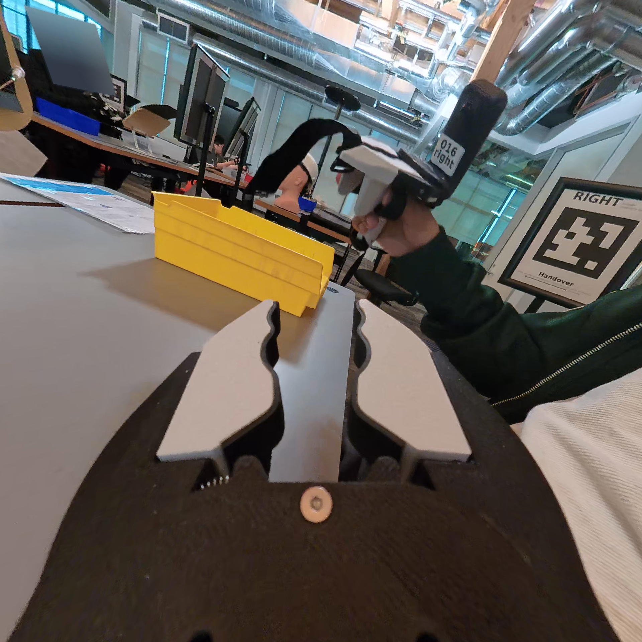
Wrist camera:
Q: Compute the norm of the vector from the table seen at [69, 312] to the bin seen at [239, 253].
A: The real-world distance between the table seen at [69, 312] and the bin seen at [239, 253] is approximately 22.1 centimetres.
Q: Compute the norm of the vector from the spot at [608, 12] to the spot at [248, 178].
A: The real-world distance between the spot at [608, 12] and the spot at [248, 178] is approximately 403.6 centimetres.
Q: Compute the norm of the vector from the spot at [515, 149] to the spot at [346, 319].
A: The real-world distance between the spot at [515, 149] and the spot at [346, 319] is approximately 450.4 centimetres.
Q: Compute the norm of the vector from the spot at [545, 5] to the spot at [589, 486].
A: The real-world distance between the spot at [545, 5] and the spot at [589, 486] is approximately 376.5 centimetres.
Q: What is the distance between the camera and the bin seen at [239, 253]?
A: The bin seen at [239, 253] sits 42.2 centimetres from the camera.
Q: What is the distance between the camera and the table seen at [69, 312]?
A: From the lens, the table seen at [69, 312] is about 26.3 centimetres away.
